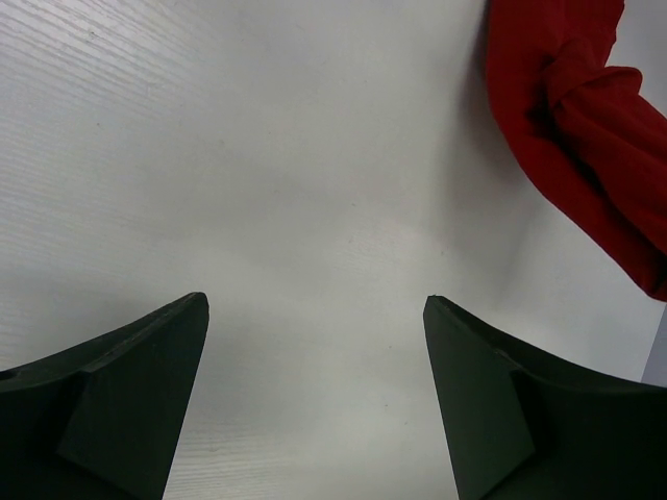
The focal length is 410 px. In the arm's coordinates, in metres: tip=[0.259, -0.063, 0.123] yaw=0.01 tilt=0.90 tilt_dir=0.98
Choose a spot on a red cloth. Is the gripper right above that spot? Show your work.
Red cloth: pixel (587, 140)
Where the gripper would land: (211, 257)
Error right in the image ≈ 0.203 m
Error up in the image ≈ 0.071 m
Image right, in the arm's axes = (cos(yaw), sin(yaw)) = (cos(0.01), sin(0.01)) = (1.000, 0.010)
Image up, in the arm's axes = (-sin(yaw), cos(yaw)) = (-0.010, 1.000)
Move = error right × image right + error up × image up = 0.203 × (1.000, 0.010) + 0.071 × (-0.010, 1.000) = (0.202, 0.073) m
New position = tip + move = (0.259, -0.063) + (0.202, 0.073) = (0.461, 0.010) m
Distance to move = √(0.202² + 0.073²) = 0.215 m
Lined up (within 0.02 m)? 0.215 ≥ 0.02, so no
